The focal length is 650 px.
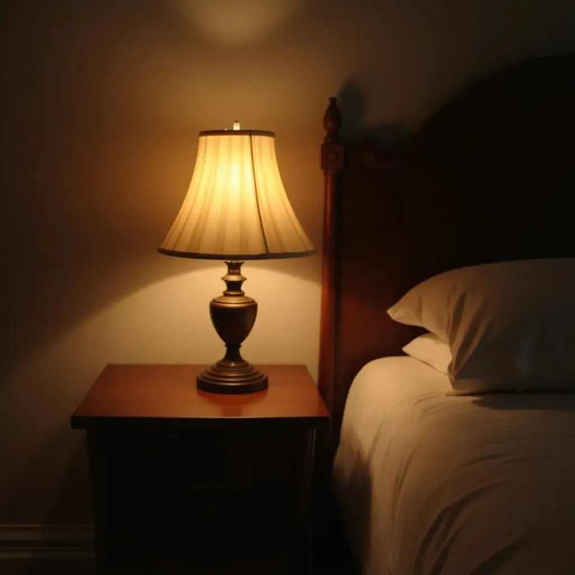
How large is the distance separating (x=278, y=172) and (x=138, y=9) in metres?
0.56

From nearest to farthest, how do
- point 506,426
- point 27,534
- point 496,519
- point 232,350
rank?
1. point 496,519
2. point 506,426
3. point 232,350
4. point 27,534

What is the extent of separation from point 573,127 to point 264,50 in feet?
2.55

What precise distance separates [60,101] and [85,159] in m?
0.15

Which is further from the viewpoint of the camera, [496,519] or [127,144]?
[127,144]

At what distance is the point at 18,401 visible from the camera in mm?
1691

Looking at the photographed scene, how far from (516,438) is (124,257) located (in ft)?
3.39

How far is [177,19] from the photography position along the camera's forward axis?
1.56 metres

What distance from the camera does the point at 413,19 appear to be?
1.59 meters

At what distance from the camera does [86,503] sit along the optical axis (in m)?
1.73

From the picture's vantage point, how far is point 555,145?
160 centimetres

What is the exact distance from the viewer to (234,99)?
160 centimetres

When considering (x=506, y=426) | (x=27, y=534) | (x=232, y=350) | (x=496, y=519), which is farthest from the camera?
(x=27, y=534)

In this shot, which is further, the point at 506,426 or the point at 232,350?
the point at 232,350

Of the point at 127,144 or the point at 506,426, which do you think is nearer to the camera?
the point at 506,426

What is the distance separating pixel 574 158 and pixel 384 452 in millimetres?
888

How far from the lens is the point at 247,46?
1579mm

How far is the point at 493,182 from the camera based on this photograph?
1.60 m

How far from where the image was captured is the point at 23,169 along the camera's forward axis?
1.60 meters

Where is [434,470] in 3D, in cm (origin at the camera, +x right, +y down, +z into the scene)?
(24, 29, 104)

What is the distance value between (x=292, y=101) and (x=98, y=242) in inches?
23.5

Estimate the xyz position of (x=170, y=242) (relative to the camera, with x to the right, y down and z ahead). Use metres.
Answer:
(-0.24, -0.09, 1.32)

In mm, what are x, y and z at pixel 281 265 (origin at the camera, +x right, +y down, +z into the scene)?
(-16, -55, 1664)
